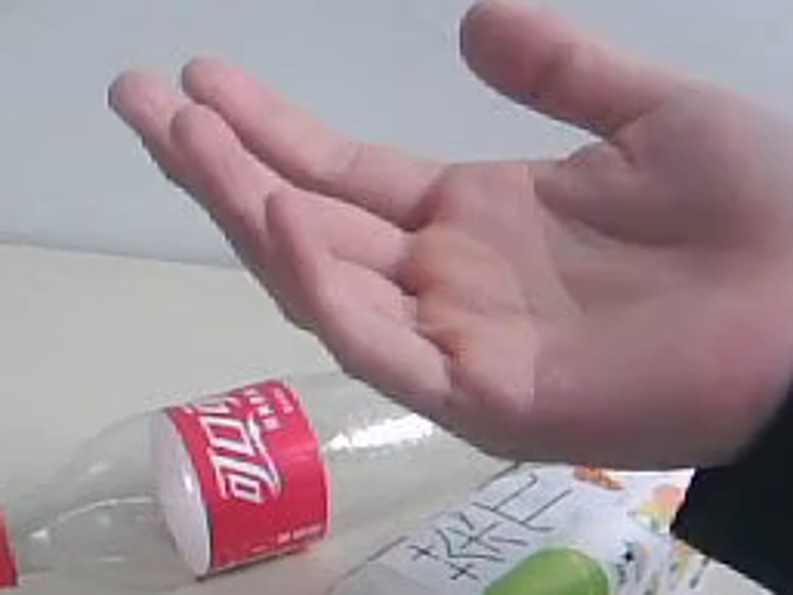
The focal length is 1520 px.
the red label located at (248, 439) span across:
4.6 centimeters
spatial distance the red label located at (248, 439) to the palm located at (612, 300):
23.9 centimeters
